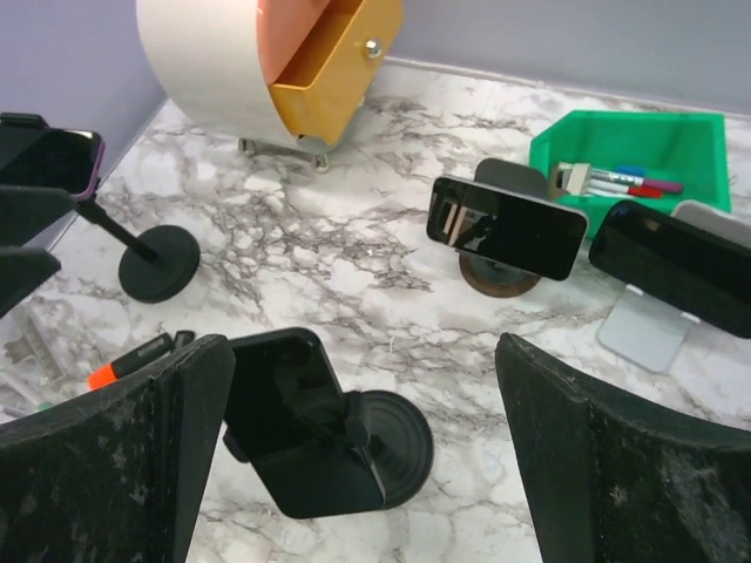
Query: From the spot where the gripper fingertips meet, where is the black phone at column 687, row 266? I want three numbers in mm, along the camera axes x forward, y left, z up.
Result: 233, -265, 35
